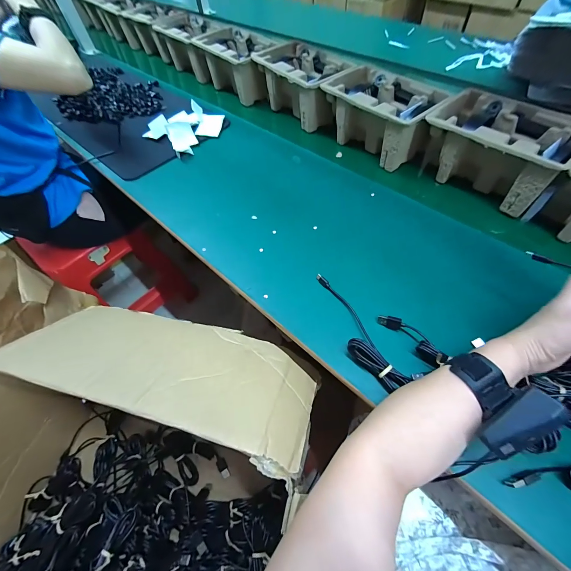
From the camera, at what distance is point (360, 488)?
0.746 feet

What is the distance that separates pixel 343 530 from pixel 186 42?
1072 mm

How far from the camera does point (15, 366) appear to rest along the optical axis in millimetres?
360

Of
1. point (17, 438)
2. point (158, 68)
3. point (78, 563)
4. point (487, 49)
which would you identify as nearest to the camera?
point (78, 563)

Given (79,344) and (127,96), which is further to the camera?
(127,96)

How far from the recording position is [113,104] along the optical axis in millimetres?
748

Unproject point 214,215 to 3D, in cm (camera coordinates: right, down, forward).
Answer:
(-13.7, -13.4, 53.3)

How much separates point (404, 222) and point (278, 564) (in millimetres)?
475

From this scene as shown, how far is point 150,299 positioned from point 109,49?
3.865 feet

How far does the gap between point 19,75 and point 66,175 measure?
256 mm

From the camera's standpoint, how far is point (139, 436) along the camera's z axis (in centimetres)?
52.3

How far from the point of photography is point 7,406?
418 mm

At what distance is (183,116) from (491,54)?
0.923 meters

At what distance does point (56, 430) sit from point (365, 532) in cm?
56.7

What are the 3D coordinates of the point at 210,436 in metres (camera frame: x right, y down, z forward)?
(-0.083, 0.165, 0.304)

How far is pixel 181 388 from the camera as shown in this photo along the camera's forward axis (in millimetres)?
359

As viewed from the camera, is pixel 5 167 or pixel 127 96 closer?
pixel 5 167

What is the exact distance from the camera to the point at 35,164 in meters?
0.679

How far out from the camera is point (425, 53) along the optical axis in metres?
0.873

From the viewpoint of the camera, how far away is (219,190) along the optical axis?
1.901 feet

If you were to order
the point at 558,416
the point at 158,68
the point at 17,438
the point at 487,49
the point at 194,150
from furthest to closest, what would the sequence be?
the point at 158,68, the point at 487,49, the point at 194,150, the point at 17,438, the point at 558,416

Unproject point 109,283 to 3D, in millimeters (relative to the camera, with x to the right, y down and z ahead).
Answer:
(-867, -8, 1365)
